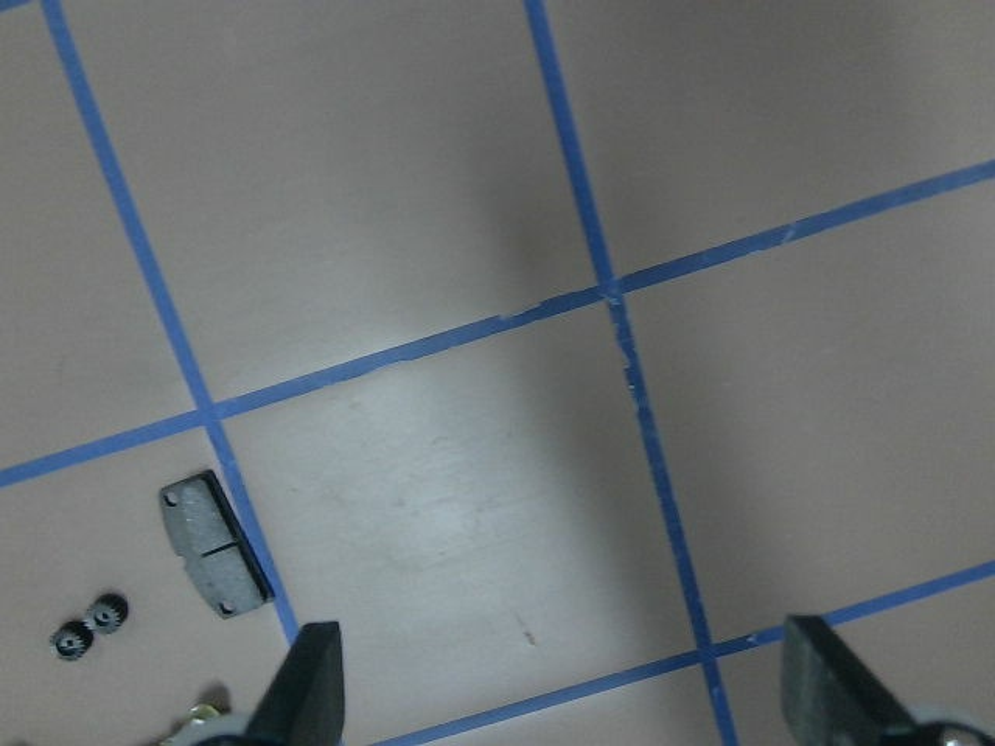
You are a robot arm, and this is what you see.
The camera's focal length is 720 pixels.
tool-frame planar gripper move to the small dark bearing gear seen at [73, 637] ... Left 0.274 meters, down 0.132 meters
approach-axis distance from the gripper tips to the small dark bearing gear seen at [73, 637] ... 0.260 meters
